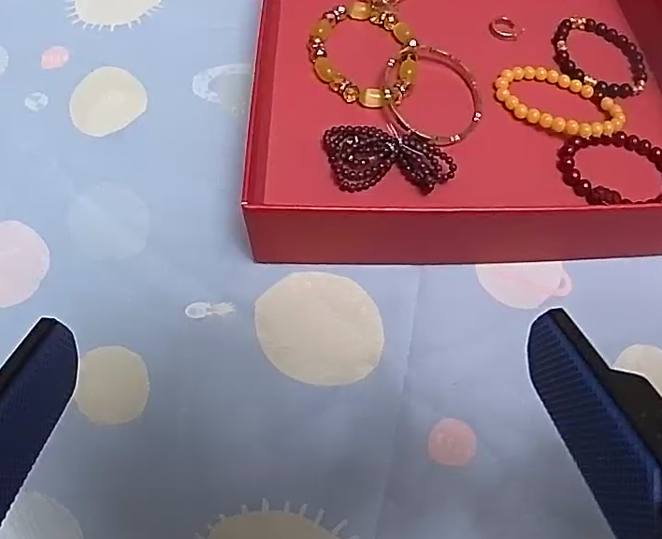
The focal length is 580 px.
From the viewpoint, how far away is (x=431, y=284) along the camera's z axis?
0.24 meters

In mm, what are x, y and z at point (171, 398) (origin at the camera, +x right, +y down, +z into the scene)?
(-62, 53, 220)

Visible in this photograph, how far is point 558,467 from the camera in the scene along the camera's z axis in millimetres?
211

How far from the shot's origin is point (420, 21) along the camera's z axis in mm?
311

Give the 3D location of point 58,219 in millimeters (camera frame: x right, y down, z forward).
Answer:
(-128, -20, 250)

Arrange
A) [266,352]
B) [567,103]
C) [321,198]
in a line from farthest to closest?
[567,103] > [321,198] > [266,352]

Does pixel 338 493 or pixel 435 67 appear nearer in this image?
pixel 338 493

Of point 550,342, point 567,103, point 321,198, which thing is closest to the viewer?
point 550,342

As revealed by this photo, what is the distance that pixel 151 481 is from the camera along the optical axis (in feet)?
0.68

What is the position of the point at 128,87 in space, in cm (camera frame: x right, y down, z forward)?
(-11.0, -9.6, 28.6)

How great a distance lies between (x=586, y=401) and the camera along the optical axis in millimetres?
87

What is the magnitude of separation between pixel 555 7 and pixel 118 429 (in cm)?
34.4

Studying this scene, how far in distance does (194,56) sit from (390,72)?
10.9cm

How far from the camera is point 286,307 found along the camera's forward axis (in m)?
0.24

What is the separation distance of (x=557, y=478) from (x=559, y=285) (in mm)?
85

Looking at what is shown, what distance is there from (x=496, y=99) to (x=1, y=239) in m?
0.26

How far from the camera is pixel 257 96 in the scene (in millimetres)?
229

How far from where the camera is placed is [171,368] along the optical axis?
0.23 meters

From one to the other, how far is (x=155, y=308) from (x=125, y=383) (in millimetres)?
35

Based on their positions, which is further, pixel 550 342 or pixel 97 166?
pixel 97 166

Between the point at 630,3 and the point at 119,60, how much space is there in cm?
32.6

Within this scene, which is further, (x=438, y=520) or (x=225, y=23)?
(x=225, y=23)

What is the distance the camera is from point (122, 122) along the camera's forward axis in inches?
10.84
